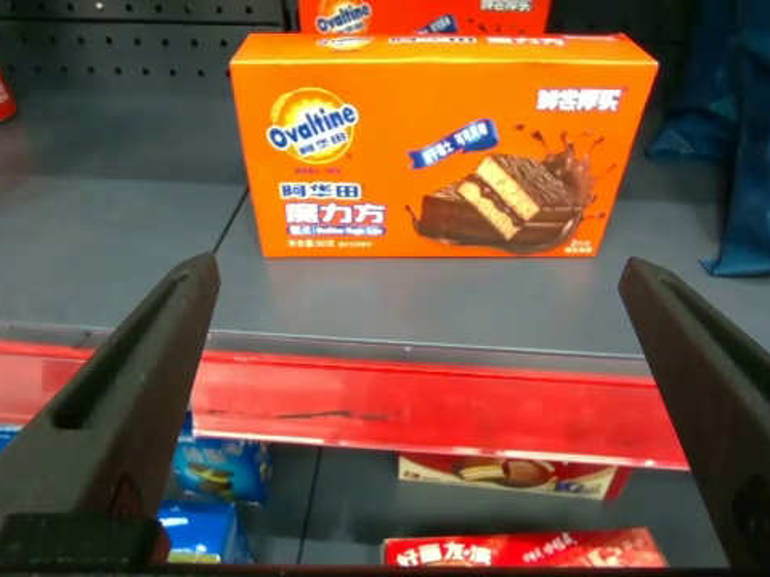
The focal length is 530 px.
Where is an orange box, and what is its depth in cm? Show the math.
Position in the image: (437, 145)
Edge pixels: (243, 145), (631, 145)
Span in the image = 631 - 243 = 388 px
Physical span ~ 18.6 cm
Depth = focal length * physical span / span in the image = 530 * 18.6 / 388 = 25.4 cm
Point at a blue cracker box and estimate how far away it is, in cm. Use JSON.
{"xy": [222, 467], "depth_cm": 57.2}
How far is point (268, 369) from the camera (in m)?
0.23
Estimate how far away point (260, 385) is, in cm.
23.9
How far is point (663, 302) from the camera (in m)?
0.11
